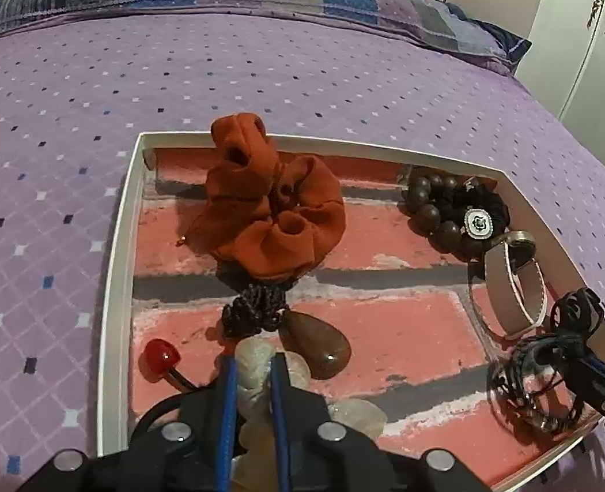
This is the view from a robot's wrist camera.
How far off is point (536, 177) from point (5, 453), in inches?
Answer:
23.6 inches
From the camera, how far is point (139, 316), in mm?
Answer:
155 millimeters
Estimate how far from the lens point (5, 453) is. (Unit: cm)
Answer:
9.0 centimeters
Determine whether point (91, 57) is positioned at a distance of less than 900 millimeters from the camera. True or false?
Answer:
True
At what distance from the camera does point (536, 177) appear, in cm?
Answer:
42.3 centimeters
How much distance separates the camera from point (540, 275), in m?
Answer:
0.227 meters
